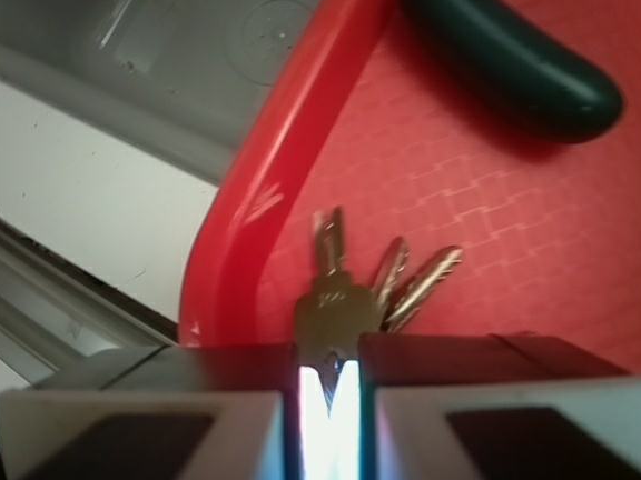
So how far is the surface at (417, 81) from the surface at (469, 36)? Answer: Around 0.8 in, point to point.
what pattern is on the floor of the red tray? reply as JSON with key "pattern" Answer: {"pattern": "embossed basket-weave style texture"}
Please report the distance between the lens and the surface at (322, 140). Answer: The camera is 4.3 in from the surface at (322, 140).
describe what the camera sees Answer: Gripper jaws at the bottom edge are over a few metal keys in a textured red tray, with a dark green rounded object at the top right and grey and white surfaces to the left.
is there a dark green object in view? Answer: Yes, there's a dark green rounded object at the top right.
